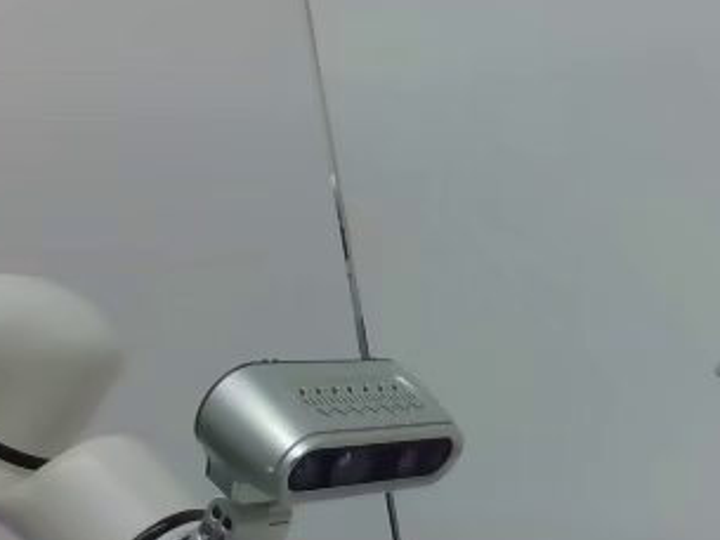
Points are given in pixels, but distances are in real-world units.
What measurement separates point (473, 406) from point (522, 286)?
0.08 m

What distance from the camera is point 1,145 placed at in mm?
823

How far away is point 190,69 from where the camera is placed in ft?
2.75

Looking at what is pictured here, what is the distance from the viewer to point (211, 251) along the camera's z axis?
2.765 feet

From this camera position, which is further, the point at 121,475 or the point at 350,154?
the point at 350,154

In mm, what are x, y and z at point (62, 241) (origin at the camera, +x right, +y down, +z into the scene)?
(-169, -16, 829)

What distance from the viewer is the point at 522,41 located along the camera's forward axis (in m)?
0.86

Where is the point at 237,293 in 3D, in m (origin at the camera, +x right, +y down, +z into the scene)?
(-0.072, 0.014, 0.846)

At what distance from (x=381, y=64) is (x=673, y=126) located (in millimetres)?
186

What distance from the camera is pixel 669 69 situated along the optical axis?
2.879ft

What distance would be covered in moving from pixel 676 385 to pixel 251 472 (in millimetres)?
448

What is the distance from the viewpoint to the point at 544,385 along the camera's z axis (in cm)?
87.6

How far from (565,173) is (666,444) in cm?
18.3

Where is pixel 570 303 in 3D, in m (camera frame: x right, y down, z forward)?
(0.130, 0.020, 0.877)

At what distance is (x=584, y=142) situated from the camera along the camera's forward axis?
87.3 cm

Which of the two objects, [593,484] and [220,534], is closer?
[220,534]

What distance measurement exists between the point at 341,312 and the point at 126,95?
176 mm

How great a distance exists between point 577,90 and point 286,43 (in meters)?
0.18

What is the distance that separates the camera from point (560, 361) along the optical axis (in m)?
0.88

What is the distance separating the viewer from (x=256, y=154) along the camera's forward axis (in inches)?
33.26
